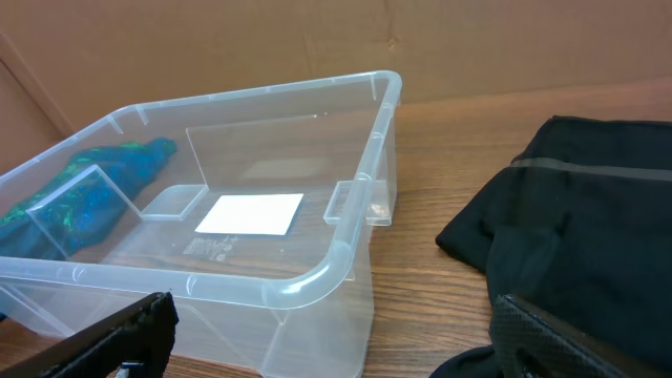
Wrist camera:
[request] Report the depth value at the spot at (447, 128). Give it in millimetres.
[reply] 502 mm.
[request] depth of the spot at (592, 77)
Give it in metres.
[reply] 0.515 m.
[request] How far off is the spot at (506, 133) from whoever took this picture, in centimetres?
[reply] 45.7 cm.
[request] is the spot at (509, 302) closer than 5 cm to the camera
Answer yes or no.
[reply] No.
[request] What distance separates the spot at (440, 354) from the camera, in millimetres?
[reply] 244 mm.
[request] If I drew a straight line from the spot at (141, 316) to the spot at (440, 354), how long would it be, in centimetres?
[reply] 22.4 cm.
